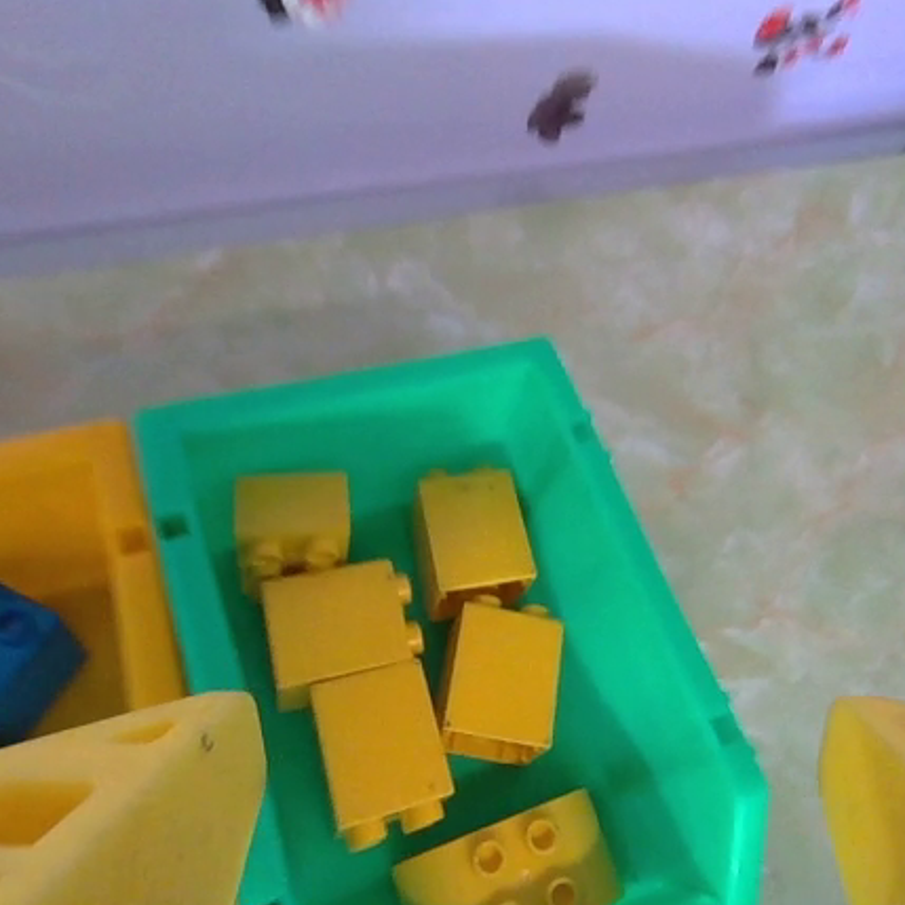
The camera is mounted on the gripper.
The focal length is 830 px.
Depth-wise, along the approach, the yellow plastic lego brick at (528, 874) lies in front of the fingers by 0.070 m.
